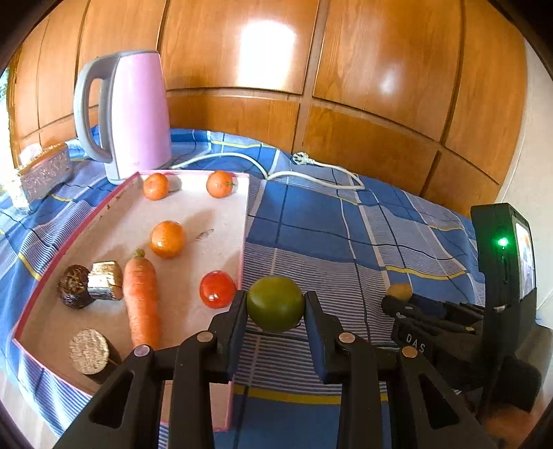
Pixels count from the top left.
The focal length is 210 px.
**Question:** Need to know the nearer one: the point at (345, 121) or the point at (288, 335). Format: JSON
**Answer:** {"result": "point at (288, 335)"}

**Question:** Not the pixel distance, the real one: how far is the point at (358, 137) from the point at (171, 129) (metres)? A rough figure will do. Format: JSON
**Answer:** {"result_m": 0.46}

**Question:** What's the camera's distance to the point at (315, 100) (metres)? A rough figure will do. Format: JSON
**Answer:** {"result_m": 0.41}

